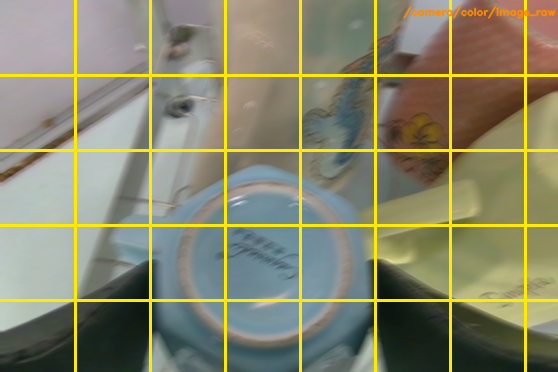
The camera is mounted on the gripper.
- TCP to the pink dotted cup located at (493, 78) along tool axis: 6.9 cm
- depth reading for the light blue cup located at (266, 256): 10.5 cm
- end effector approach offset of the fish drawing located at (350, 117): 5.7 cm
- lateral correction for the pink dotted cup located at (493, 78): right
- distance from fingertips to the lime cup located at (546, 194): 9.8 cm
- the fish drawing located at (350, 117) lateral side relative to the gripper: right
